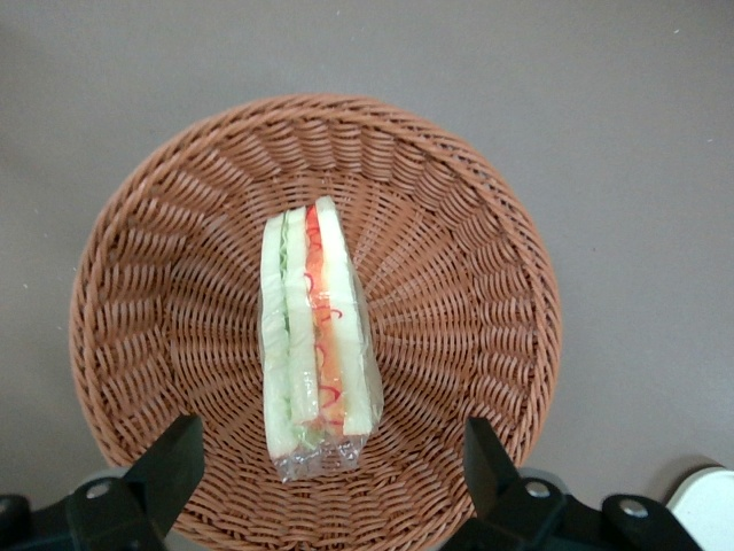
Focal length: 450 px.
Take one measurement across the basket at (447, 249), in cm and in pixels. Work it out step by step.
True span ~ 28.9 cm
Edge pixels: (71, 320), (560, 325)
Span in the image = sqrt((560 - 71)**2 + (325 - 320)**2) = 489 px
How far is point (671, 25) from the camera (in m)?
0.307
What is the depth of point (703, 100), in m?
0.313
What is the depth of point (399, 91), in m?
0.304
